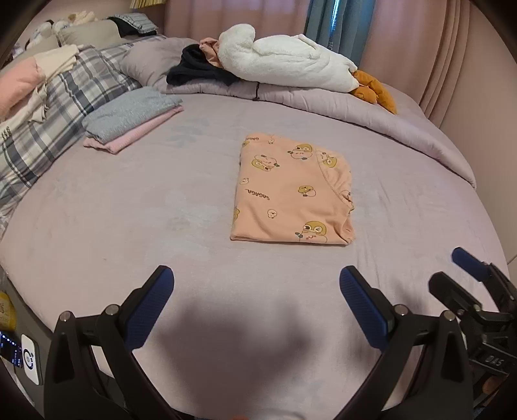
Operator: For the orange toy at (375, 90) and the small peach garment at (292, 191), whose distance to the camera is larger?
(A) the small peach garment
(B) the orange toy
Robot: B
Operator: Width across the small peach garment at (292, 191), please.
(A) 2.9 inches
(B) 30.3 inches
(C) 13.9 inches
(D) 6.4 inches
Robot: D
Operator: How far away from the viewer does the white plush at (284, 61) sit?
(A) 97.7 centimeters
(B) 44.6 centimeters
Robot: B
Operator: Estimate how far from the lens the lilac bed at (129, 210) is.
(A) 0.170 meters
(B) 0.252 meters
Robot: B
